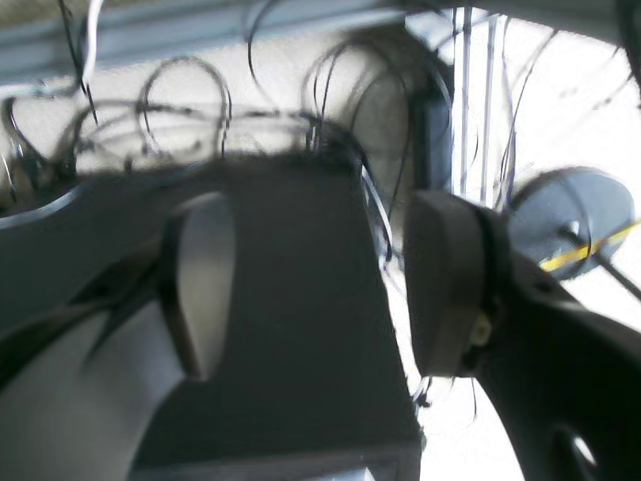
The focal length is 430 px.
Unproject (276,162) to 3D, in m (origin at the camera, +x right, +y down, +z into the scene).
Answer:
(-0.065, -0.115, 0.639)

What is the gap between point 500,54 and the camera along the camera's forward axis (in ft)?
1.775

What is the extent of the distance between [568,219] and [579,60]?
0.758 feet

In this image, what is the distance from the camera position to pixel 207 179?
60.8 centimetres

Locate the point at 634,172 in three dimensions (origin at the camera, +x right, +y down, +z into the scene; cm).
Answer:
(45.9, -10.0, 61.6)

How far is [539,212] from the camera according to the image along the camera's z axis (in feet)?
2.124

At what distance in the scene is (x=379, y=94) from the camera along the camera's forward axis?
60.6 cm

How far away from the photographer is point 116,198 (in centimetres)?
58.9

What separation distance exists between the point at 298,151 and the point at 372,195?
0.129 metres

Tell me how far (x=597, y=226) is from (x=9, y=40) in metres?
0.863

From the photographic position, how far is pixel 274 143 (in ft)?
2.111

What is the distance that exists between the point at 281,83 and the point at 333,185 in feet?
0.573

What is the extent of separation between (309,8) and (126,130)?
0.317 m

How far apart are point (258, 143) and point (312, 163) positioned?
0.301 ft

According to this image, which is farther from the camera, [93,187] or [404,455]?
[93,187]

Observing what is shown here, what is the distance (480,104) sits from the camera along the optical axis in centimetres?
57.3

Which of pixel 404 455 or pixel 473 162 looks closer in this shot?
pixel 404 455

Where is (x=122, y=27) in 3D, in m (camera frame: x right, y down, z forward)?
(-0.241, -0.260, 0.534)

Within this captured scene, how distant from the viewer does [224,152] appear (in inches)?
25.63

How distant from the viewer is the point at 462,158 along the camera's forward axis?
61.1cm
